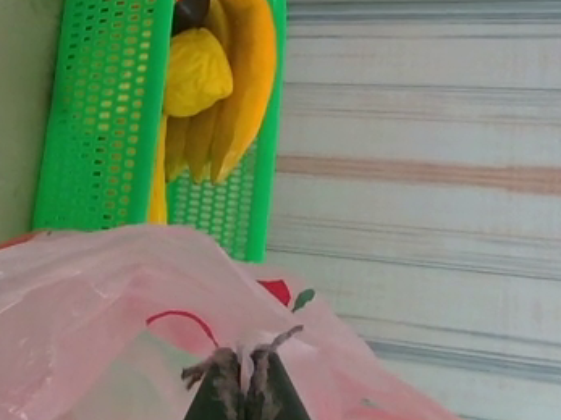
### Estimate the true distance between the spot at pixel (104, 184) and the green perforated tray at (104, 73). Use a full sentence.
The straight-line distance between the spot at pixel (104, 184) and the green perforated tray at (104, 73) is 0.071 metres.

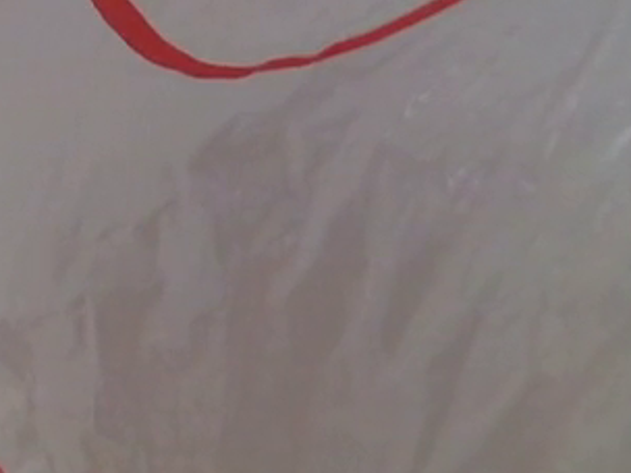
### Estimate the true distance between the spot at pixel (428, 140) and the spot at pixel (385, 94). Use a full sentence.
The straight-line distance between the spot at pixel (428, 140) and the spot at pixel (385, 94) is 0.009 metres.

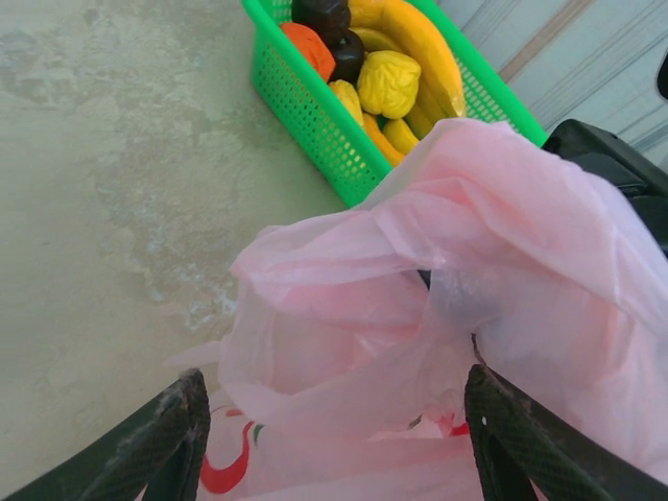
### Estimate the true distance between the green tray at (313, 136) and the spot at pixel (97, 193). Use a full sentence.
The straight-line distance between the green tray at (313, 136) and the spot at pixel (97, 193) is 0.188 metres.

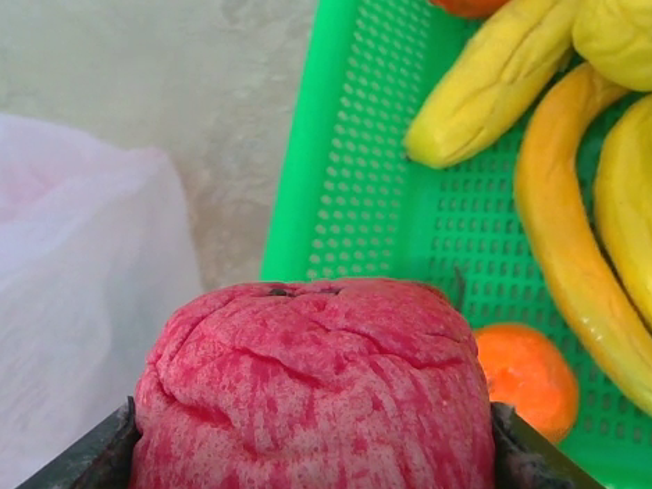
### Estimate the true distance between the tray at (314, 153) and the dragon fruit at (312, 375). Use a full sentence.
The straight-line distance between the tray at (314, 153) and the dragon fruit at (312, 375) is 0.191 metres.

